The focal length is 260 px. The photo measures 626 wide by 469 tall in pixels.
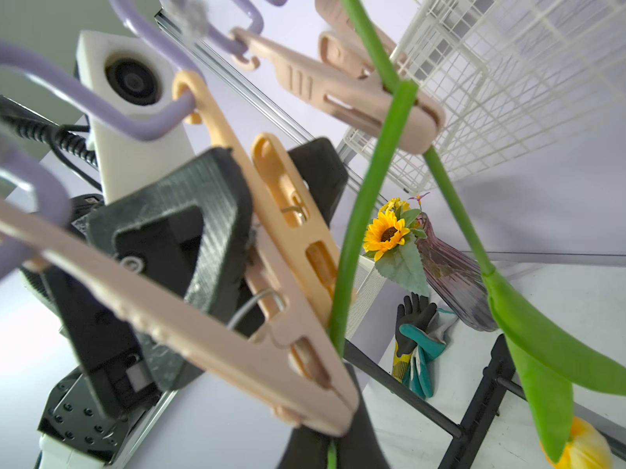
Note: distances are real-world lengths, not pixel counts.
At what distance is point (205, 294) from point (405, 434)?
0.564 meters

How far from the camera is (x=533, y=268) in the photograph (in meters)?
0.445

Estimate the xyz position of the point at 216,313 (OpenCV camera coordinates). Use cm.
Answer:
(-2.7, 2.0, 7.6)

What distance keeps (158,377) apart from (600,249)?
55.0 cm

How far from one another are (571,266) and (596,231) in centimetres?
6.5

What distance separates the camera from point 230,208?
0.186ft

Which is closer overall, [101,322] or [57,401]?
[101,322]

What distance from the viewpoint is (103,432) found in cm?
19.3

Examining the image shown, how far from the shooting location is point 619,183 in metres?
0.276

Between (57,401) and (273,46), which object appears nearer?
(273,46)

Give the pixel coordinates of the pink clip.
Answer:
(364,98)

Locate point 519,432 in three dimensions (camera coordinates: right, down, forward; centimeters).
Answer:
(26.8, 23.9, 32.8)

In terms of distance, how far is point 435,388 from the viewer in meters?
0.481

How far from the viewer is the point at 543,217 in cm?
39.2

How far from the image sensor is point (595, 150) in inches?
10.53

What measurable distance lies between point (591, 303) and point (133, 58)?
534mm

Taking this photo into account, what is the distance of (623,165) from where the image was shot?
260 mm

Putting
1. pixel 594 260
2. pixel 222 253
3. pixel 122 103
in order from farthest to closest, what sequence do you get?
pixel 594 260
pixel 122 103
pixel 222 253
